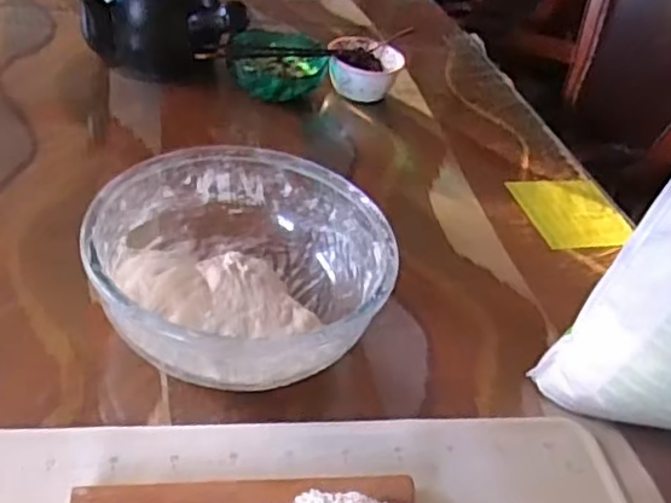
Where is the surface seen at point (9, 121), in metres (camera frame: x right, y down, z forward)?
(-0.422, -0.168, 0.931)

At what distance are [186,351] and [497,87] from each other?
2.732 feet

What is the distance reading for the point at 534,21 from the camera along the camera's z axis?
2.009 metres

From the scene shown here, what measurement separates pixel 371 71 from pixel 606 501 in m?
0.705

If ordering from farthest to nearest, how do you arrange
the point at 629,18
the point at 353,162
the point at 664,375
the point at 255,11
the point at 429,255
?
the point at 629,18 → the point at 255,11 → the point at 353,162 → the point at 429,255 → the point at 664,375

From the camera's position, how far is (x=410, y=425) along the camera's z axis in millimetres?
675

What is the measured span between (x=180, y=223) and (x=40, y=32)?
549mm

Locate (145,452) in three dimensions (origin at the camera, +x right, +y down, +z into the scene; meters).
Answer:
(-0.160, 0.169, 0.605)

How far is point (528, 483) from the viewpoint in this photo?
66.1 centimetres

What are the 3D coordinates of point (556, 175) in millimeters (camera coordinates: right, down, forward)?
(333, -114, 1083)

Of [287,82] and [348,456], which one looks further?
[287,82]

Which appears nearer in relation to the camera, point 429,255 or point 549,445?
point 549,445

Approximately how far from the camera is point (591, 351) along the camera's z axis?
672 mm

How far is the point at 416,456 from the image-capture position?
0.648 meters

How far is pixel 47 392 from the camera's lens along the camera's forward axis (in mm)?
639

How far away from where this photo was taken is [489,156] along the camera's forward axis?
1.074 metres

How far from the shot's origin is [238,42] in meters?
1.103

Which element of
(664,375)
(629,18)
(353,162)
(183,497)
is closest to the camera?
(183,497)

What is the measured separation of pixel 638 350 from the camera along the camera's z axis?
630 millimetres

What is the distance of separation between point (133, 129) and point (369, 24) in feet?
1.850

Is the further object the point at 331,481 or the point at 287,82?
the point at 287,82

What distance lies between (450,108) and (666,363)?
2.172 ft

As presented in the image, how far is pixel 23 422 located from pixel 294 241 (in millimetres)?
332
